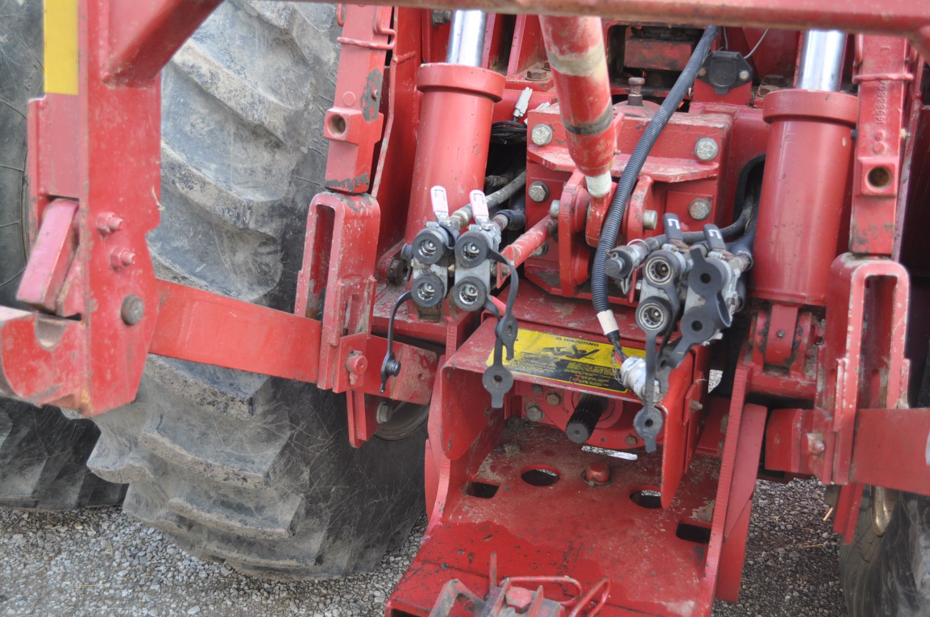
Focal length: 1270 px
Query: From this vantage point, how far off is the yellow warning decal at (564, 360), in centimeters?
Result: The camera is 181 centimeters from the yellow warning decal at (564, 360).
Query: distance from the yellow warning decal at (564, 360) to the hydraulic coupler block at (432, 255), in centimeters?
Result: That's roughly 31 centimeters.
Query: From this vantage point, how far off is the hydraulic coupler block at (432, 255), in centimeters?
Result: 161 centimeters.
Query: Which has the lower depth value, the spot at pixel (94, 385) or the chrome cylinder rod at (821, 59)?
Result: The spot at pixel (94, 385) is nearer the lens.
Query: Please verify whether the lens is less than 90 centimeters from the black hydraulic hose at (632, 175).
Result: Nope.
